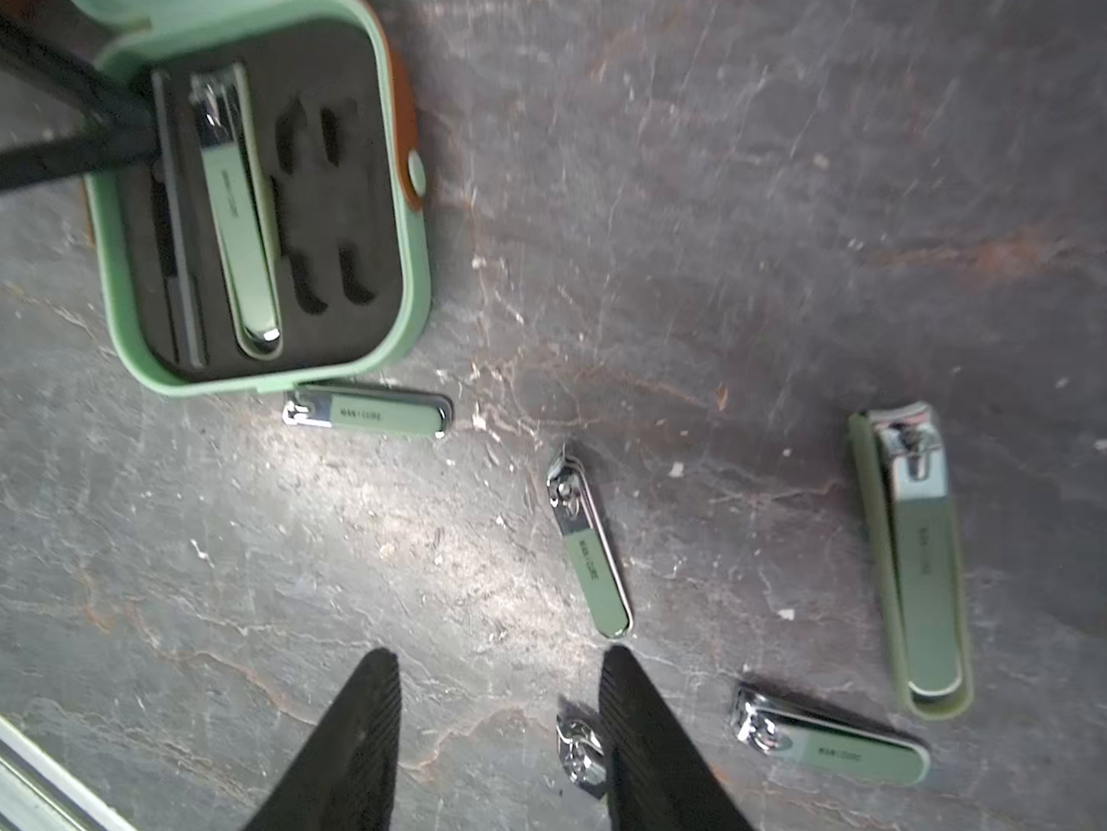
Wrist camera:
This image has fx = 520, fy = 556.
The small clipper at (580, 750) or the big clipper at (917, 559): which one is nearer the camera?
the big clipper
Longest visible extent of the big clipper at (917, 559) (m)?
0.090 metres
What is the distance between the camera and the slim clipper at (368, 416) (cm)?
17.9 centimetres
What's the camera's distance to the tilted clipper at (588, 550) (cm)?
17.0 centimetres
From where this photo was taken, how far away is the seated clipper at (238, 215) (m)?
0.176 metres
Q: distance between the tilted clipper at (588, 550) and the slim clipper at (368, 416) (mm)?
86 millimetres
